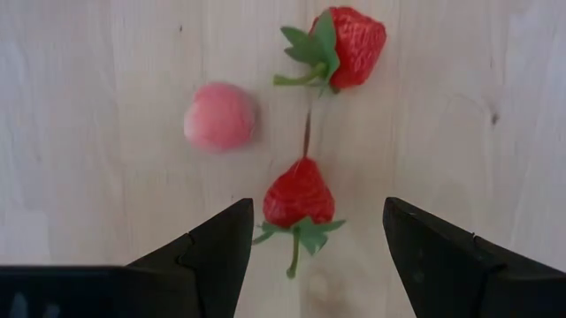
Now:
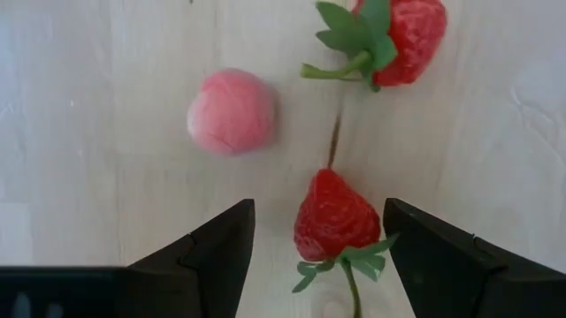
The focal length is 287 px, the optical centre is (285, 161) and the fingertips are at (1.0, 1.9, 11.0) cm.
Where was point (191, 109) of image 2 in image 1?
[186, 116]
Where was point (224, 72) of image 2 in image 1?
[211, 85]
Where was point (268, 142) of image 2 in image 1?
[251, 140]
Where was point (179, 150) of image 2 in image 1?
[176, 152]
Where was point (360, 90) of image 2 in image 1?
[324, 92]
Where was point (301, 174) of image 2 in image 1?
[280, 165]
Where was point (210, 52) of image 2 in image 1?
[197, 70]
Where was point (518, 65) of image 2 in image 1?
[446, 66]
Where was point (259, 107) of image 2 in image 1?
[242, 112]
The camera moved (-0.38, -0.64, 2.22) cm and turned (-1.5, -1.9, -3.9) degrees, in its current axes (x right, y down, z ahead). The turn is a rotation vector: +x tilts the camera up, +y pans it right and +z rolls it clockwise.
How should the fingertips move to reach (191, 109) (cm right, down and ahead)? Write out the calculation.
Match in image 1: (186, 116)
Lens distortion: small
Without the rotation = (186, 116) rotated by (1.5, 1.9, 3.9) degrees = (200, 103)
Shift in x = 200 - 191 = 9 px, too small to triangulate
Estimated depth ≈ 9.1 cm
Right of the camera = (x - centre x) · depth / focal length = (191 - 285) · 9.1 / 287 = -3.0 cm
Down from the camera = (y - centre y) · depth / focal length = (109 - 161) · 9.1 / 287 = -1.6 cm
From the fingertips = (right, down, depth) - fingertips = (-3.0, -1.6, 9.1) - (1.0, 1.9, 11.0) = (-4.0, -3.5, -1.9) cm
Between the fingers? no
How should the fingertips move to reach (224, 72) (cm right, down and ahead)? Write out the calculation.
Match in image 1: (211, 85)
Lens distortion: small
Without the rotation = (211, 85) rotated by (1.5, 1.9, 3.9) degrees = (226, 73)
Shift in x = 226 - 224 = 2 px, too small to triangulate
Estimated depth ≈ 9.8 cm
Right of the camera = (x - centre x) · depth / focal length = (224 - 285) · 9.8 / 287 = -2.1 cm
Down from the camera = (y - centre y) · depth / focal length = (72 - 161) · 9.8 / 287 = -3.0 cm
From the fingertips = (right, down, depth) - fingertips = (-2.1, -3.0, 9.8) - (1.0, 1.9, 11.0) = (-3.1, -4.9, -1.2) cm
Between the fingers? no
